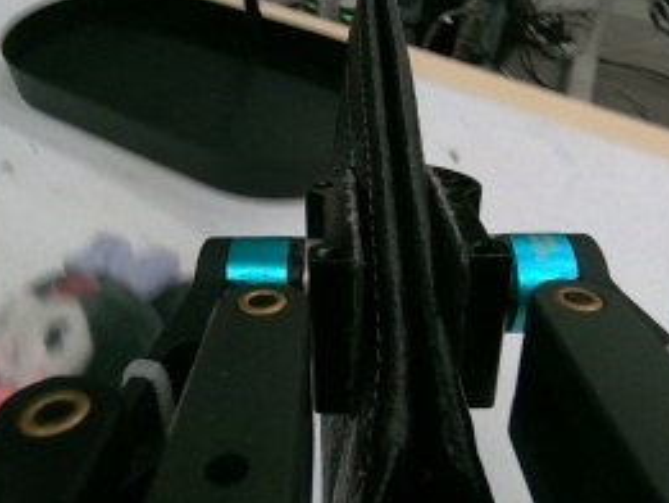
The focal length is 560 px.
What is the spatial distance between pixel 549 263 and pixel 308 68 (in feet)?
1.15

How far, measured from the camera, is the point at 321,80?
40.3 cm

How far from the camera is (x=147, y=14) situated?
1.519ft

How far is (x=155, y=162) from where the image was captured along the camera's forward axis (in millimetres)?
340

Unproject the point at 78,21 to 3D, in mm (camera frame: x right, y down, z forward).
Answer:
(-207, -185, 448)

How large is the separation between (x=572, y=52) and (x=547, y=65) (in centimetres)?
9.2

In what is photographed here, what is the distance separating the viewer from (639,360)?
6.4 cm

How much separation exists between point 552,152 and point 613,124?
6.7 centimetres

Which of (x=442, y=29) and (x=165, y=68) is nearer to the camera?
(x=165, y=68)

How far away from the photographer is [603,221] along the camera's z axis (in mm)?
317

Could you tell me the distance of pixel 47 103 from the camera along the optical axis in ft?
1.19

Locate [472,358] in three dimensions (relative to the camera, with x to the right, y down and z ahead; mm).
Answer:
(21, 16, 86)

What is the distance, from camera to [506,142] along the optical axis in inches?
14.41

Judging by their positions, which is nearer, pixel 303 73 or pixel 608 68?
pixel 303 73

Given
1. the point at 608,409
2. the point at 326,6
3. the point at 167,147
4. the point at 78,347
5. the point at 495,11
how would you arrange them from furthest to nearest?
the point at 326,6, the point at 495,11, the point at 167,147, the point at 78,347, the point at 608,409

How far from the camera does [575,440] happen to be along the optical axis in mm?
63

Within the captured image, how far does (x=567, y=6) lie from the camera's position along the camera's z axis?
6.537 ft

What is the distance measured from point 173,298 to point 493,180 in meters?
0.21

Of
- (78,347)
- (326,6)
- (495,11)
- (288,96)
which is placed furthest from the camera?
(326,6)

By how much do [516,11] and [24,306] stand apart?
5.964 feet

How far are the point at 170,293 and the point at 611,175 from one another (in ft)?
0.91

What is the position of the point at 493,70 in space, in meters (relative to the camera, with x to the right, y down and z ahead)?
(0.512, -0.582, 1.776)

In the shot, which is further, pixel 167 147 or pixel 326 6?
pixel 326 6
